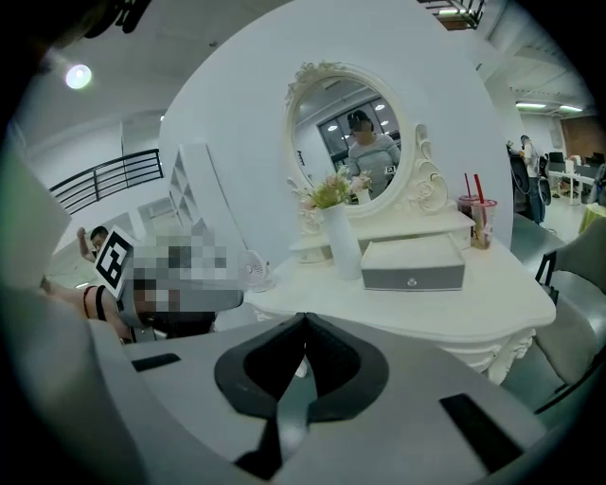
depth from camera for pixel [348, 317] about 31 centimetres
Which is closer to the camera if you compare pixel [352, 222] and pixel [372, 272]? pixel [372, 272]
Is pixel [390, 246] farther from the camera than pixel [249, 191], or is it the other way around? pixel [249, 191]
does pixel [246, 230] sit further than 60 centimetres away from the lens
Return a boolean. true
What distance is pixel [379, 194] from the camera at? about 52 centimetres
